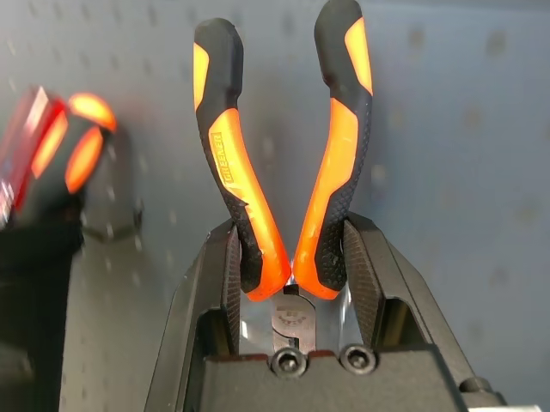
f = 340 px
Estimate depth: the spot seen at <338, 150>. Give it in inches. Roughly is fine. Approx. 4 inches.
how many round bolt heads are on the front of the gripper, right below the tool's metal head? two
Quick check: how far is the surface at <473, 15> from the surface at <441, 91>? Give it in inches. Roughly is fine. Approx. 1 inch.
Range to the surface at <136, 303>? Give it in inches. Roughly is fine. Approx. 9 inches.
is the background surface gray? yes, it's gray
How far does the surface at <53, 83> lie from the point of view of this shot? Give it in inches. Roughly is fine. Approx. 9 inches.
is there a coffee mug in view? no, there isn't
